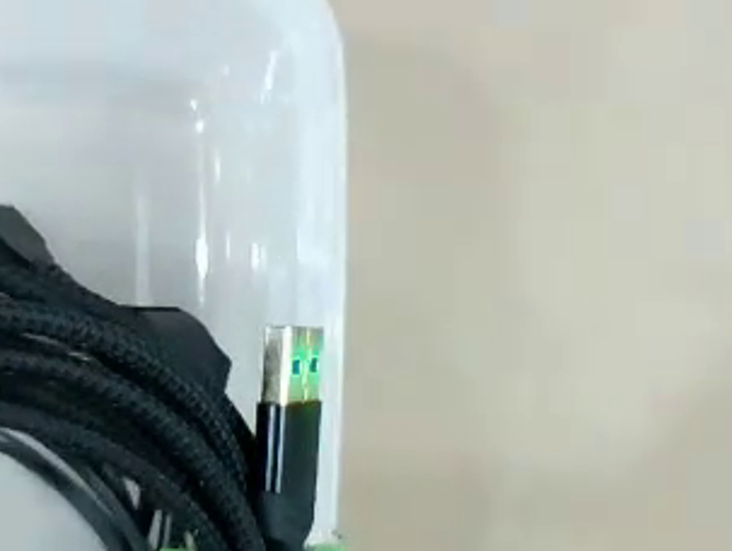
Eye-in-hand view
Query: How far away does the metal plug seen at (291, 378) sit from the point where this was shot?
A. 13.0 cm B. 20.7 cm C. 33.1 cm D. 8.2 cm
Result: A
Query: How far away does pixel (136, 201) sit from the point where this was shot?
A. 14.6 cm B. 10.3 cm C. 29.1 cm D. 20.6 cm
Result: C
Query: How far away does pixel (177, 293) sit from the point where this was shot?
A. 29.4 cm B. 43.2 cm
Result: A
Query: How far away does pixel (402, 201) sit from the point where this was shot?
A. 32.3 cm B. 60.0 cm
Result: A
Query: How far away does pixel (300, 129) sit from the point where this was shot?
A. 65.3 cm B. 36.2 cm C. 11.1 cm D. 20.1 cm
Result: D
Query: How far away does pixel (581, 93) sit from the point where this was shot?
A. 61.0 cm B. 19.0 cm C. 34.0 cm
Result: C
